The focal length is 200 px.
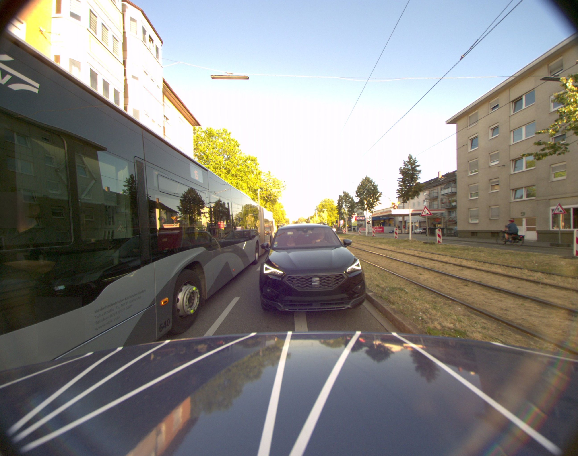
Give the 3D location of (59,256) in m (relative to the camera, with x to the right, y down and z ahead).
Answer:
(-1.85, 0.21, 1.62)

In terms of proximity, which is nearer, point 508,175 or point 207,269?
point 207,269

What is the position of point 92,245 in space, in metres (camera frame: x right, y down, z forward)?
(-1.77, 0.13, 1.81)

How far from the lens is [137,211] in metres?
2.21

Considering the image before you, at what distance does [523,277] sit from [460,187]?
927 inches

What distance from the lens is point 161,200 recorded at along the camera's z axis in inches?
212

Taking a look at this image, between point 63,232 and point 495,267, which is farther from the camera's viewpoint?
point 495,267

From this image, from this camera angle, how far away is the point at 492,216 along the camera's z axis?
20.6 meters

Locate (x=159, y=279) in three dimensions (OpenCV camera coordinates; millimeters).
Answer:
(-1585, 598, 2469)

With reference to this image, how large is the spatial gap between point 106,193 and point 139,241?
0.56 m

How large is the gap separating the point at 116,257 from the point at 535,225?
26.8 meters

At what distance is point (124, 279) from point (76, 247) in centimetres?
47

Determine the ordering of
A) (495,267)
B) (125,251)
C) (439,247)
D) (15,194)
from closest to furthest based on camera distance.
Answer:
(15,194)
(125,251)
(495,267)
(439,247)

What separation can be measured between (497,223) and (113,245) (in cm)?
2867

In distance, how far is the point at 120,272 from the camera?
197cm

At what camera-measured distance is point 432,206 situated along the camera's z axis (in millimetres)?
51478

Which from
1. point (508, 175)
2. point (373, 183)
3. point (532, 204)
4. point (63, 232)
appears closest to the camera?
point (63, 232)

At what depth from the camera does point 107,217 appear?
1902 mm

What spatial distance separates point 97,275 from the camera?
1.85 m

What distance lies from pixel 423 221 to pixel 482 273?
57569 millimetres

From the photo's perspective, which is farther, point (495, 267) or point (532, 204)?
point (532, 204)

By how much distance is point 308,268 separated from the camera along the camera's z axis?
3.35 metres

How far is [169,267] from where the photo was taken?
2.69m
